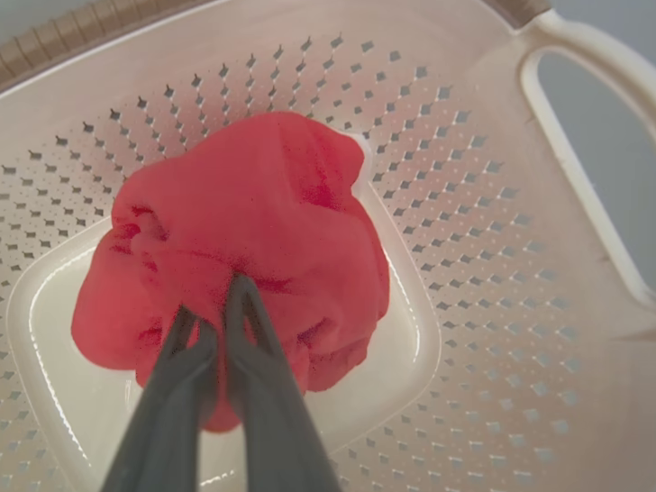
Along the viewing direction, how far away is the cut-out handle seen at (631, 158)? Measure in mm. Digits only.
360
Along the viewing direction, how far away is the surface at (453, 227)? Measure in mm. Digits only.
270
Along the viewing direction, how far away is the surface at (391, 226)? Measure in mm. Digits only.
304
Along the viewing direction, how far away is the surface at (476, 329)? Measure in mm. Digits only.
280
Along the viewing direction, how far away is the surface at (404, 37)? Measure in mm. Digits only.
206
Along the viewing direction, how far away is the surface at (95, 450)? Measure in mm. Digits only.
237
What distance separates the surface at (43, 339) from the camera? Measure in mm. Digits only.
227
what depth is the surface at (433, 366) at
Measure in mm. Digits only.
302
